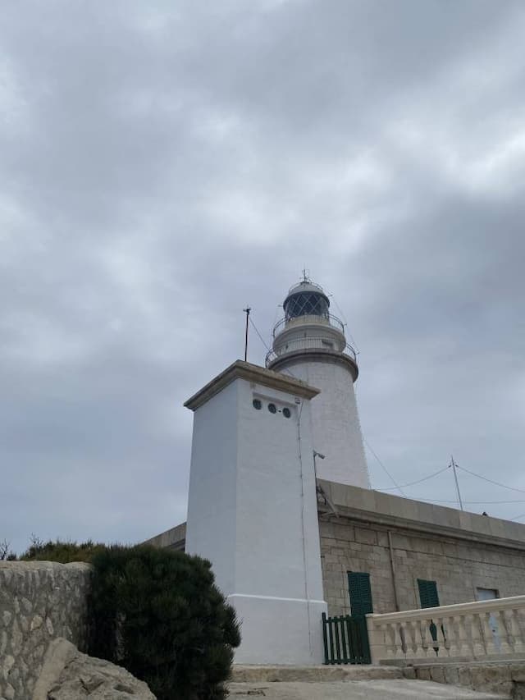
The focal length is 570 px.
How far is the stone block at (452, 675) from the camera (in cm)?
740.6
